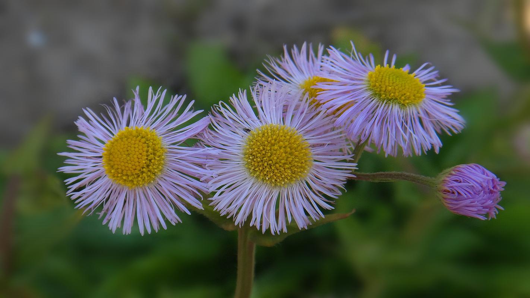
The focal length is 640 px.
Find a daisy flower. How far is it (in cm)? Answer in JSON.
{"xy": [274, 159], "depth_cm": 9.3}
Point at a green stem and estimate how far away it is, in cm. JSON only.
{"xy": [395, 177], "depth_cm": 8.9}
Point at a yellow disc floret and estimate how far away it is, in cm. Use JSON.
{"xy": [277, 155], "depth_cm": 9.3}
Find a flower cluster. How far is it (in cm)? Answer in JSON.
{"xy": [269, 144], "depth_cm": 9.3}
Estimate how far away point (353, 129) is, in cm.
9.1
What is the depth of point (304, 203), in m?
0.091
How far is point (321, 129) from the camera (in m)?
0.092
